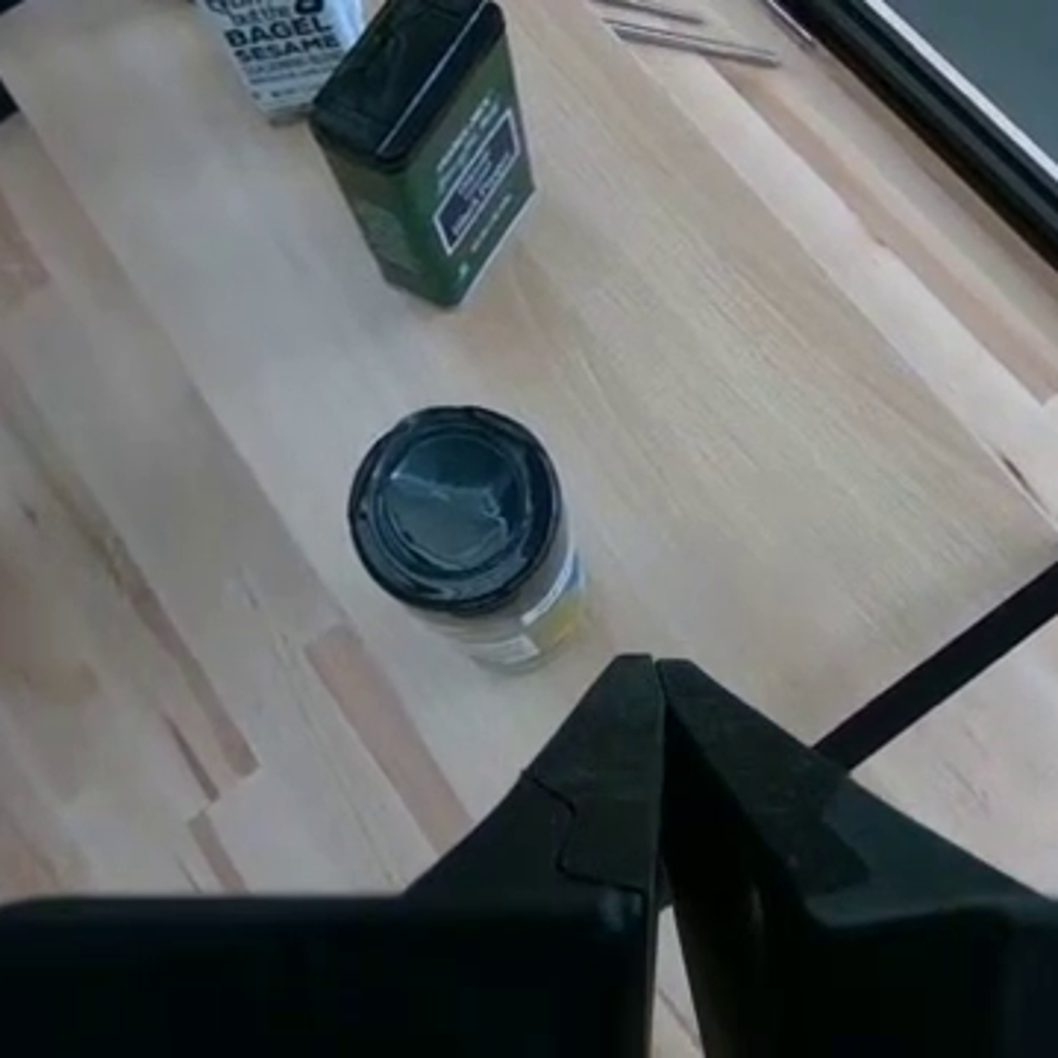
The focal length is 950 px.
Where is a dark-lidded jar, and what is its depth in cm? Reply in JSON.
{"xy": [454, 504], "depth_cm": 20.0}
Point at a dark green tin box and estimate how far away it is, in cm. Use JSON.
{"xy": [415, 119], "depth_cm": 24.7}
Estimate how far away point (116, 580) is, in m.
0.461
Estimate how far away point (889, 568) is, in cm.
28.9
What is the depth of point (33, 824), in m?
0.435
